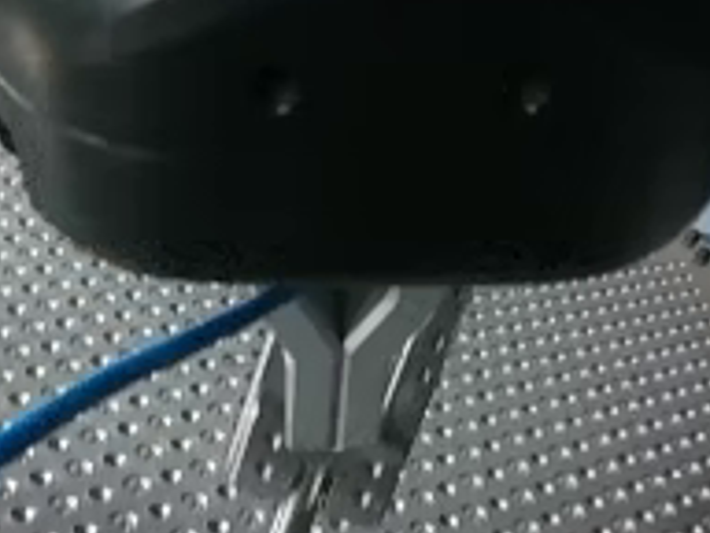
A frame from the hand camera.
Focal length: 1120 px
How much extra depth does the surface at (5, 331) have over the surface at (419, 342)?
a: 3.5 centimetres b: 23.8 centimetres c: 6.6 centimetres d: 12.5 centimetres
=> b
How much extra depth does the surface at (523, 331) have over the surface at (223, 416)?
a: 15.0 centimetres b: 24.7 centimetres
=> a
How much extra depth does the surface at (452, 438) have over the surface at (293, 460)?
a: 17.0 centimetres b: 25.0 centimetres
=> b
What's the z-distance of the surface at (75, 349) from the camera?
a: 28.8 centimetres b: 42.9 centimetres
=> b
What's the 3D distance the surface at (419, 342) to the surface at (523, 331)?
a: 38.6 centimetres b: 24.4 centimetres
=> a
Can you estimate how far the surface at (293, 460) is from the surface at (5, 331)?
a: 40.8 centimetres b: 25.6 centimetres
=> b
